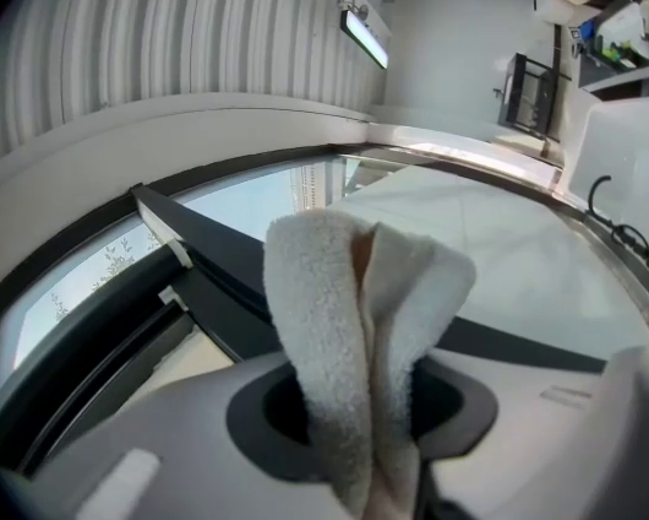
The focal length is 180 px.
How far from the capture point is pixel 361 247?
85mm

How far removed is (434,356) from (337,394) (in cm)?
4.7

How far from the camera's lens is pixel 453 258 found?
0.271ft

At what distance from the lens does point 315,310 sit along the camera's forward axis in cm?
6.8

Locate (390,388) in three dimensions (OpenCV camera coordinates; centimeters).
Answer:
(2.8, 5.9, 7.2)

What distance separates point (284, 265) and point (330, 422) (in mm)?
71

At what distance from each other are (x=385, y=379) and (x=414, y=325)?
0.093 ft

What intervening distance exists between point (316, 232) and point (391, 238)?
38 millimetres

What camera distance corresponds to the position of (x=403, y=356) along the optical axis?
73mm

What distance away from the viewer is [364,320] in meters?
0.08

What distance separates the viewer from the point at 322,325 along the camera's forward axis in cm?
6.8

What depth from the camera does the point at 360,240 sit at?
8.5 cm

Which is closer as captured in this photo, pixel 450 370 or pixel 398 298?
pixel 450 370

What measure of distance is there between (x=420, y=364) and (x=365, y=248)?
0.196 feet

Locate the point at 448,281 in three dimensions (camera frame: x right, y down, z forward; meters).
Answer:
(0.061, 0.011, 0.079)

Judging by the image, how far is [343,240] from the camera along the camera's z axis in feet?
0.26

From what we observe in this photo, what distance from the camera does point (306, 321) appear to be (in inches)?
2.67

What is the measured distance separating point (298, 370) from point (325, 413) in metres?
0.02

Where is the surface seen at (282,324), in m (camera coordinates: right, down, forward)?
(-0.017, 0.025, 0.071)
